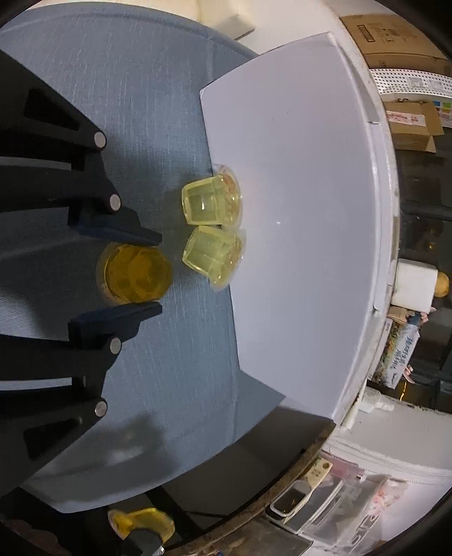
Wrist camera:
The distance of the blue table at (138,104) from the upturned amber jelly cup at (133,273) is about 11.6 centimetres.
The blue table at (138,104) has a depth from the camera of 10.7 centimetres.
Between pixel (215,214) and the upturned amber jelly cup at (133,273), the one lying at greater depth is pixel (215,214).
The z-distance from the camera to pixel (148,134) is 11.8 centimetres.
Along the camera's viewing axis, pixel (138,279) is 11.2 centimetres out.
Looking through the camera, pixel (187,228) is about 15.3 centimetres away.
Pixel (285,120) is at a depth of 9.4 centimetres.
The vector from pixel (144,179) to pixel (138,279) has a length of 6.6 centimetres.
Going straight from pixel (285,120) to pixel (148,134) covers 8.9 centimetres.
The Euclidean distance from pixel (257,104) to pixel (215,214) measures 8.1 centimetres.
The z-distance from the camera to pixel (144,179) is 12.5 centimetres.
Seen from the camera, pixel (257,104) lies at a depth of 10.2 centimetres.
